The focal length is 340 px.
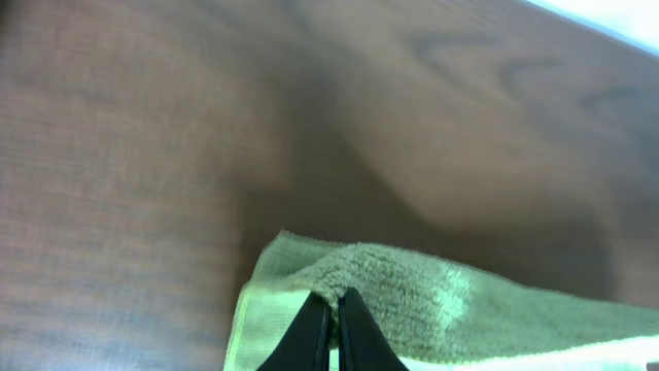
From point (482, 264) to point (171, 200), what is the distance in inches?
8.59

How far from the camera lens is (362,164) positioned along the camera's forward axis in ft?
0.769

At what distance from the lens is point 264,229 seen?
201 mm

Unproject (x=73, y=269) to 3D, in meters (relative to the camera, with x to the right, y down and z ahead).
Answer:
(-0.129, 0.041, 0.164)

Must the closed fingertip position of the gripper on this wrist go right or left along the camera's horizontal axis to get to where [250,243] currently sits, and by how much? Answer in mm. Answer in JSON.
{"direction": "left", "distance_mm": 47}

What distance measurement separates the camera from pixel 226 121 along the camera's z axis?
208 mm

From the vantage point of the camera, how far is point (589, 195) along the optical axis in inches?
12.18

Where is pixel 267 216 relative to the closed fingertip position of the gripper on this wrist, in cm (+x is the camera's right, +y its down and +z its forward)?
(-3.9, -1.5, 10.8)

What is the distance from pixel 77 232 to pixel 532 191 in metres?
0.324

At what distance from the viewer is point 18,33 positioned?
18.0 centimetres

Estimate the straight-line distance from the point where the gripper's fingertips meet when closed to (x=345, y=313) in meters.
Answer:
0.021

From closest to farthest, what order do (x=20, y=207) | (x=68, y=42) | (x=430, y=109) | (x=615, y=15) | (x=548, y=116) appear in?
(x=20, y=207)
(x=68, y=42)
(x=430, y=109)
(x=548, y=116)
(x=615, y=15)

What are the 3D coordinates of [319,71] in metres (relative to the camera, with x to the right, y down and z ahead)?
(-0.009, -0.082, 0.240)

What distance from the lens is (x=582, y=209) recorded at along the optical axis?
0.989 feet

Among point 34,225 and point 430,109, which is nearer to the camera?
point 34,225

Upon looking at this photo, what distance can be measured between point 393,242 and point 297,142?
0.094 meters

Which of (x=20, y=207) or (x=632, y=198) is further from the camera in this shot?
(x=632, y=198)

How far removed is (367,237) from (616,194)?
0.275 m

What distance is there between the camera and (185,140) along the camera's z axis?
0.197 metres

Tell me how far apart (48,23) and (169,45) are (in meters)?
0.062

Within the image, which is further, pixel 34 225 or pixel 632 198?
pixel 632 198

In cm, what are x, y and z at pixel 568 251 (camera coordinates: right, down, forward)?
(20.2, 5.6, 28.3)

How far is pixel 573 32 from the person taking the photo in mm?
364

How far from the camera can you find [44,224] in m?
0.165

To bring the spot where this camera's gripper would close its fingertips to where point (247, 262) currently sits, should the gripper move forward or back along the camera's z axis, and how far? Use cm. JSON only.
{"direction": "forward", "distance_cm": 9.8}

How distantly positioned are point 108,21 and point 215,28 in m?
0.061

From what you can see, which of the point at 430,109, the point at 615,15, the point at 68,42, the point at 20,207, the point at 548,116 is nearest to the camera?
the point at 20,207
